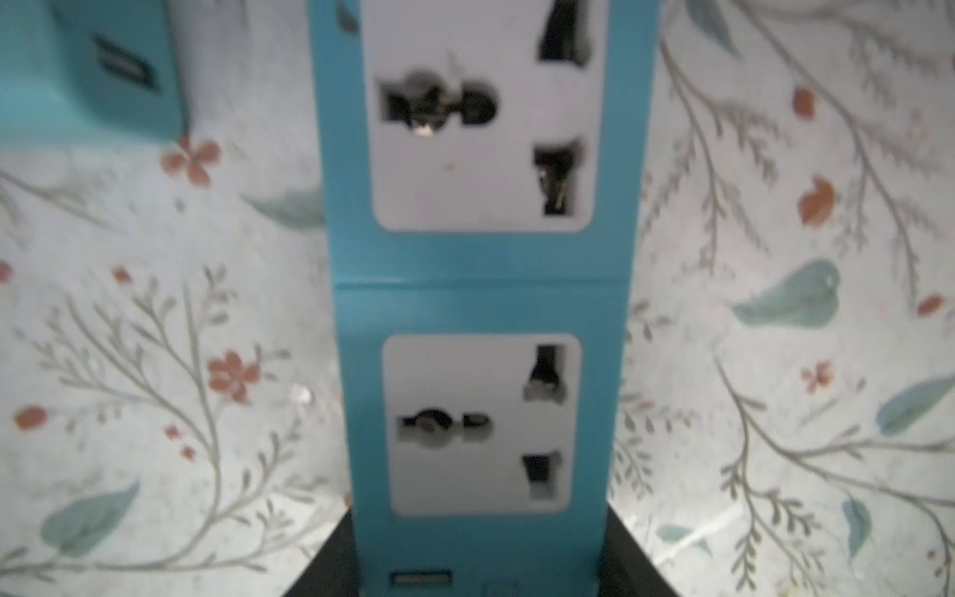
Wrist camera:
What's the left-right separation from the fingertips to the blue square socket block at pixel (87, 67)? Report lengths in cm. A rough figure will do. Should be 6cm to the left.
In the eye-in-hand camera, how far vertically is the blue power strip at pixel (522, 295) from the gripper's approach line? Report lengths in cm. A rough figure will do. Go 6cm up.
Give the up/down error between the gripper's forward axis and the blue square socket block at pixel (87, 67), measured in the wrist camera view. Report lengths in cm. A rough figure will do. Approximately 9cm up.
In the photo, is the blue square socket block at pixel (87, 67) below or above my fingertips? The blue square socket block at pixel (87, 67) appears above the fingertips in the photo.
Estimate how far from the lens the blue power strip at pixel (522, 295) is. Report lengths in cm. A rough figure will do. It's roughly 5cm from the lens.
